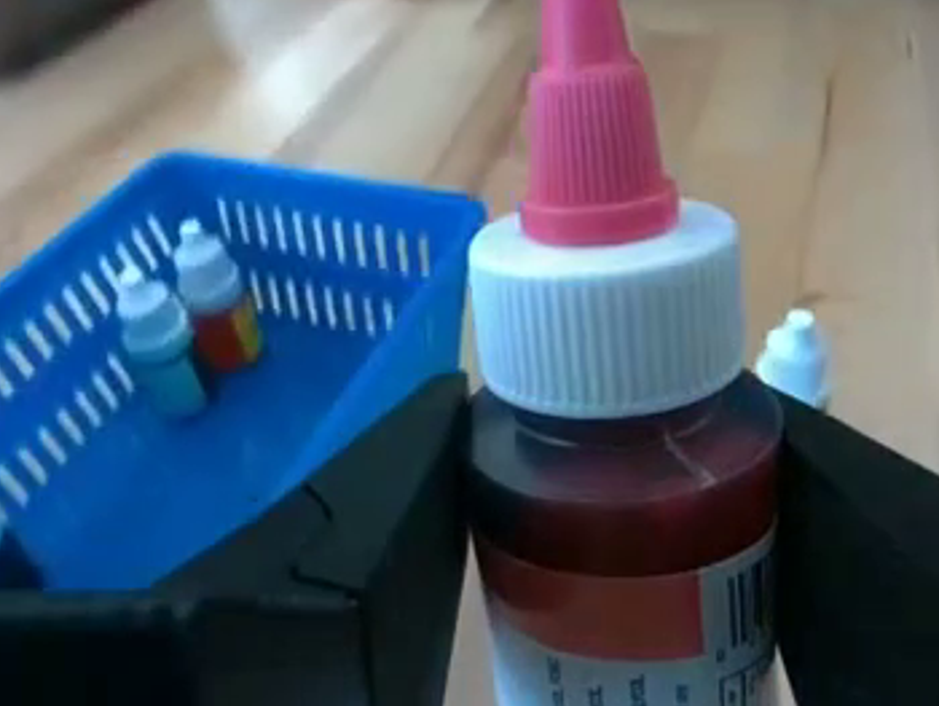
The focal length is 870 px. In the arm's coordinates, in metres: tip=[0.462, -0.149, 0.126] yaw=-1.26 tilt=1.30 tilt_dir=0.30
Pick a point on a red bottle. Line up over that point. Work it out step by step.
Red bottle: at (626, 417)
Going straight down, the gripper lands at: (603, 414)
Error right in the image ≈ 0.000 m
Error up in the image ≈ -0.021 m
Image right, in the arm's axes = (cos(yaw), sin(yaw)) = (cos(-1.26), sin(-1.26)) = (0.306, -0.952)
Image up, in the arm's axes = (-sin(yaw), cos(yaw)) = (0.952, 0.306)
Move = error right × image right + error up × image up = 0.000 × (0.306, -0.952) + (-0.021) × (0.952, 0.306) = (-0.020, -0.006) m
New position = tip + move = (0.462, -0.149) + (-0.020, -0.006) = (0.442, -0.155) m
Distance to move = √((-0.020)² + (-0.006)²) = 0.021 m
Lined up already (within 0.02 m)? 0.021 ≥ 0.02, so no
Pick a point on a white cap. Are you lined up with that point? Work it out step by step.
White cap: at (607, 320)
Going straight down, the gripper lands at: (603, 414)
Error right in the image ≈ -0.003 m
Error up in the image ≈ -0.018 m, ignoring height (the point only appears above the landing spot because of the viewpoint)
Image right, in the arm's axes = (cos(yaw), sin(yaw)) = (cos(-1.26), sin(-1.26)) = (0.306, -0.952)
Image up, in the arm's axes = (-sin(yaw), cos(yaw)) = (0.952, 0.306)
Move = error right × image right + error up × image up = -0.003 × (0.306, -0.952) + (-0.018) × (0.952, 0.306) = (-0.018, -0.003) m
New position = tip + move = (0.462, -0.149) + (-0.018, -0.003) = (0.444, -0.152) m
Distance to move = √((-0.018)² + (-0.003)²) = 0.018 m
Lined up (within 0.02 m)? 0.018 < 0.02, so yes
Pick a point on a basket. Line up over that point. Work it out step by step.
Basket: at (124, 487)
Going straight down, the gripper lands at: (603, 414)
Error right in the image ≈ -0.121 m
Error up in the image ≈ 0.082 m, ignoring height (the point only appears below the landing spot because of the viewpoint)
Image right, in the arm's axes = (cos(yaw), sin(yaw)) = (cos(-1.26), sin(-1.26)) = (0.306, -0.952)
Image up, in the arm's axes = (-sin(yaw), cos(yaw)) = (0.952, 0.306)
Move = error right × image right + error up × image up = -0.121 × (0.306, -0.952) + 0.082 × (0.952, 0.306) = (0.041, 0.140) m
New position = tip + move = (0.462, -0.149) + (0.041, 0.140) = (0.503, -0.009) m
Distance to move = √(0.041² + 0.140²) = 0.146 m
Lined up already (within 0.02 m)? 0.146 ≥ 0.02, so no
